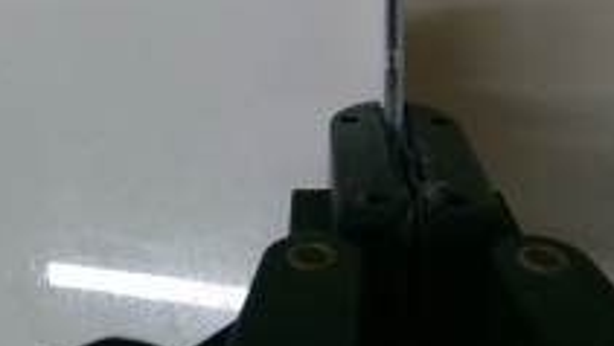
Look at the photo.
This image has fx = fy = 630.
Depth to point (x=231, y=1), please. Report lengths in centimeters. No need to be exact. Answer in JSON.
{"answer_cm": 18}
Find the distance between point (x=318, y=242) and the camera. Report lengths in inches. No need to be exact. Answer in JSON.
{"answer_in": 3}
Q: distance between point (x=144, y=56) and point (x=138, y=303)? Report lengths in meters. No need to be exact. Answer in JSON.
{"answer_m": 0.07}
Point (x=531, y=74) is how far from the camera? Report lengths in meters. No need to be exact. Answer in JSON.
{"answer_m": 0.12}
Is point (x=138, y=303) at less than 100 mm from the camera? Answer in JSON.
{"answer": false}
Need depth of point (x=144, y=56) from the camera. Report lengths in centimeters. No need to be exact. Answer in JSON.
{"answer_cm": 19}
